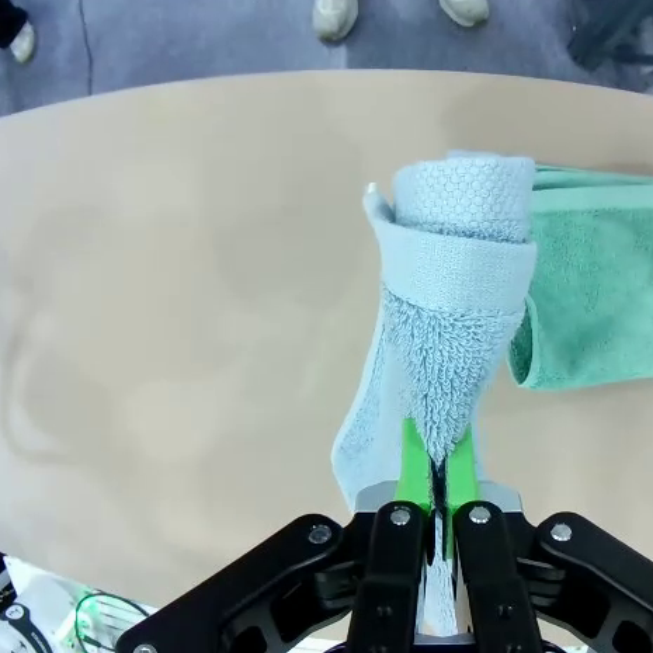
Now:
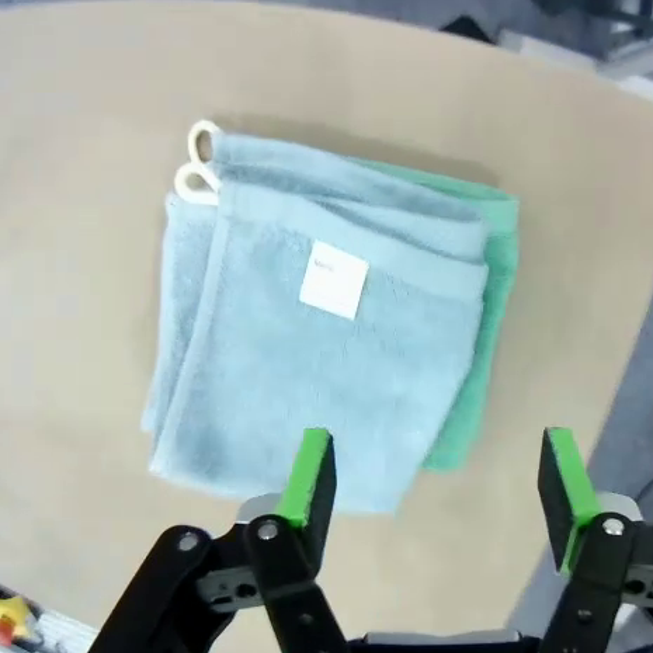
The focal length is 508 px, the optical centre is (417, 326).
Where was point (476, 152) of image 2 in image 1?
[648, 158]
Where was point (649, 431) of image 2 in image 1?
out of view
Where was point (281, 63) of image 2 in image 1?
[523, 114]
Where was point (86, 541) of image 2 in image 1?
hidden
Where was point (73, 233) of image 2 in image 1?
[374, 243]
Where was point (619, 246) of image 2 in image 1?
out of view
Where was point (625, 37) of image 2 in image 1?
out of view
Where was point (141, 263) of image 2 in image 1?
hidden
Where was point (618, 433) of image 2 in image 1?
out of view
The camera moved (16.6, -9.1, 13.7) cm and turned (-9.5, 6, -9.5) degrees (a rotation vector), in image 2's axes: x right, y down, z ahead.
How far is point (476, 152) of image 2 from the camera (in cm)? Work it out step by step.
In image 1: (648, 158)
Lens distortion: too large to triangulate
Depth ≈ 27.7 cm
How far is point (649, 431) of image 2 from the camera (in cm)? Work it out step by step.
In image 1: out of view, so can't triangulate
Depth ≈ 139.3 cm
